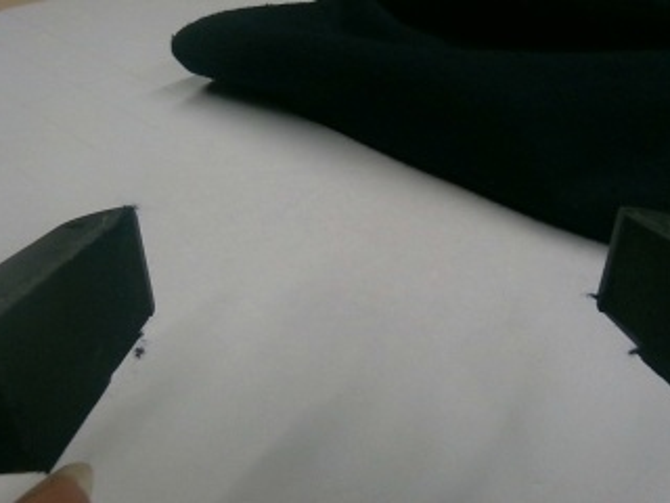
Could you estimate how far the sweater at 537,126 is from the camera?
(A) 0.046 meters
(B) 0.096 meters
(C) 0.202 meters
(C) 0.202 meters
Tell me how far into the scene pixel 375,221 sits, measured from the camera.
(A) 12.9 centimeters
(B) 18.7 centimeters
(B) 18.7 centimeters
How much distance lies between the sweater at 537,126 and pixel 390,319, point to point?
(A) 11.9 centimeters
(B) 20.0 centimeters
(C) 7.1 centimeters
(A) 11.9 centimeters
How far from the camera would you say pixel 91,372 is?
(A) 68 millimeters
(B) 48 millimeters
(A) 68 millimeters
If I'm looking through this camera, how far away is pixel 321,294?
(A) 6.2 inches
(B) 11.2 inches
(A) 6.2 inches
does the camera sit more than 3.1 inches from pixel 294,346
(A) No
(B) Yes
(B) Yes
